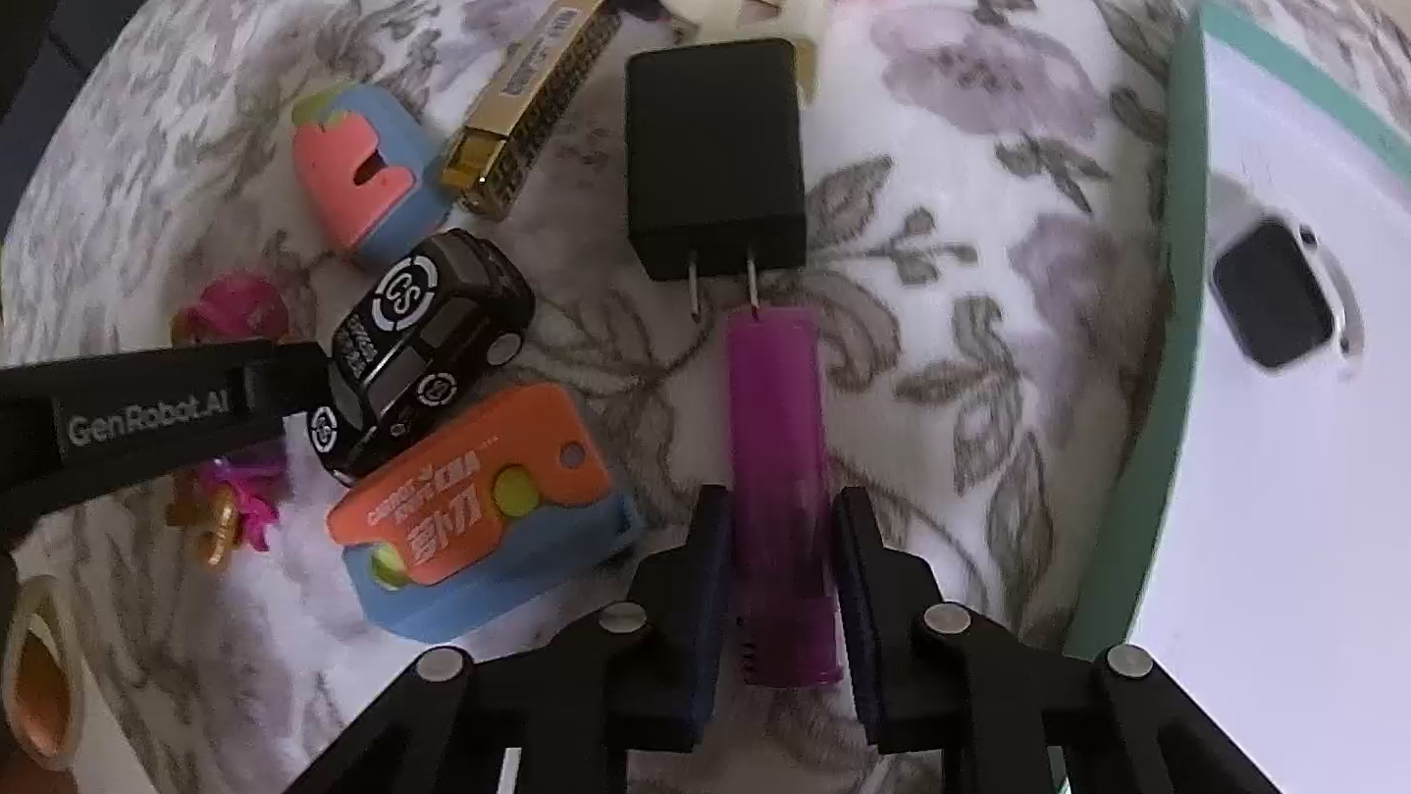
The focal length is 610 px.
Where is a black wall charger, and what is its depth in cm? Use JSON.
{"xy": [714, 156], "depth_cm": 12.5}
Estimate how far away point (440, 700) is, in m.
0.06
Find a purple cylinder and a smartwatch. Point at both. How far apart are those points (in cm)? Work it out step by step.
Purple cylinder: pixel (778, 470), depth ≈ 12.1 cm
Smartwatch: pixel (1277, 298), depth ≈ 11.6 cm
Difference in the image plane ≈ 13.3 cm
Depth difference = 12.1 − 11.6 = 0.5 cm
Distance = √(difference in the image plane² + depth difference²) = √(13.3² + 0.5²) = 13.3 cm
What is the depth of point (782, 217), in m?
0.12
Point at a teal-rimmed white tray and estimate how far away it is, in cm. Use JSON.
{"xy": [1183, 264], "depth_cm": 12.1}
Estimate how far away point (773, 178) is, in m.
0.12
